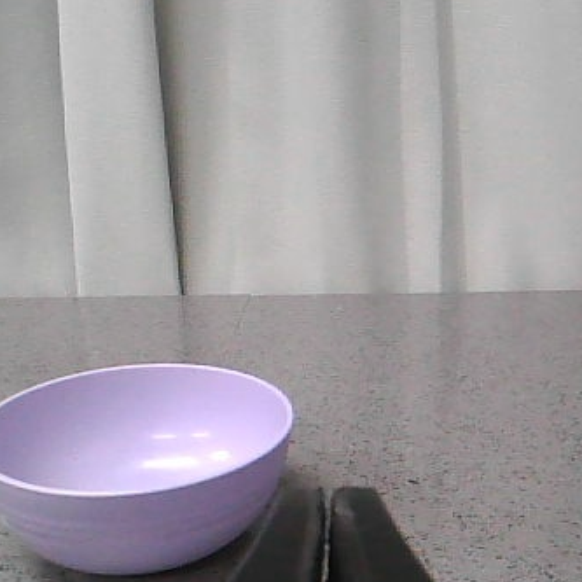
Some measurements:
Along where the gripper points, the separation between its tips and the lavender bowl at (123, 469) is 10 inches.
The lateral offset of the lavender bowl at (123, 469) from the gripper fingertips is 4 inches to the left.
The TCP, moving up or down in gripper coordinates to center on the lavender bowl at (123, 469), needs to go 5 inches down.
